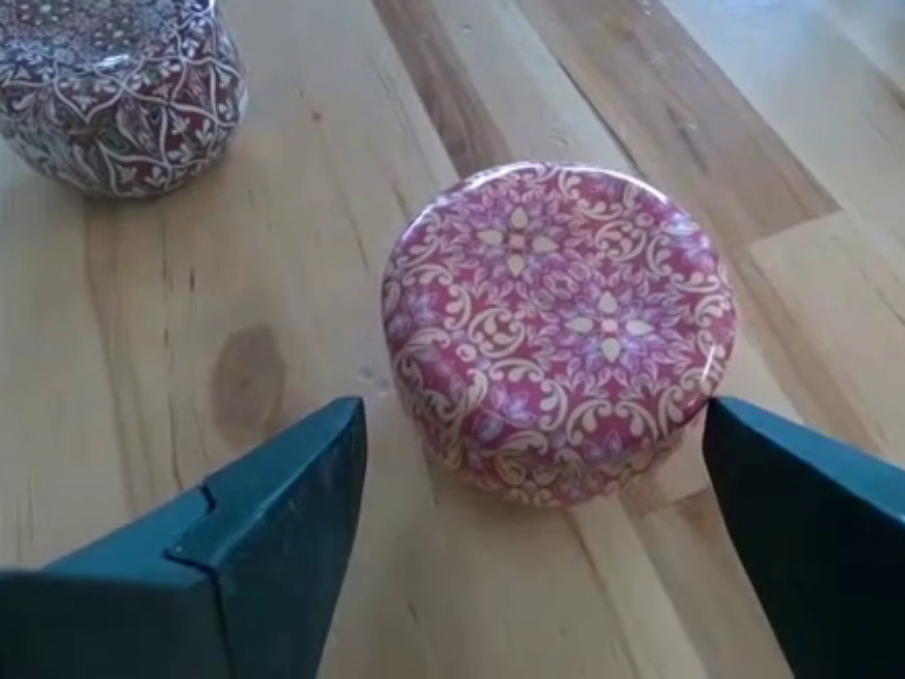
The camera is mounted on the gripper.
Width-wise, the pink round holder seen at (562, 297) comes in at 0.06 m.
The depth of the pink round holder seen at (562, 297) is 0.11 m.
